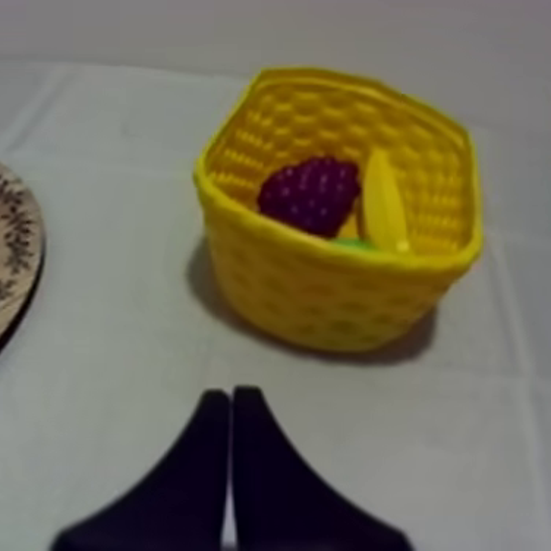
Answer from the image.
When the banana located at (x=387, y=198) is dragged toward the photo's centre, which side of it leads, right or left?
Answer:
left
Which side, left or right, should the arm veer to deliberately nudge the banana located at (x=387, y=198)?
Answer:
right
